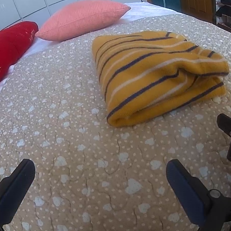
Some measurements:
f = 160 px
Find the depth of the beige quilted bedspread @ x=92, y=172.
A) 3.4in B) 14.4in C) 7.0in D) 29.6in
C
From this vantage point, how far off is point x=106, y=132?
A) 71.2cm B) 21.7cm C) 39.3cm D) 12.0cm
B
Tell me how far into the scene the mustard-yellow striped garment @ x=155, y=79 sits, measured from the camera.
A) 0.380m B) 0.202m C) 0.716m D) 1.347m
B
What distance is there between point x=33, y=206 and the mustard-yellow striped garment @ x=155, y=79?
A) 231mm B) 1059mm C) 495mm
A
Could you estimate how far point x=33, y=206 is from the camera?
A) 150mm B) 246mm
A
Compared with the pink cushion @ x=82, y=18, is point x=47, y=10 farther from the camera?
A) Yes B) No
A
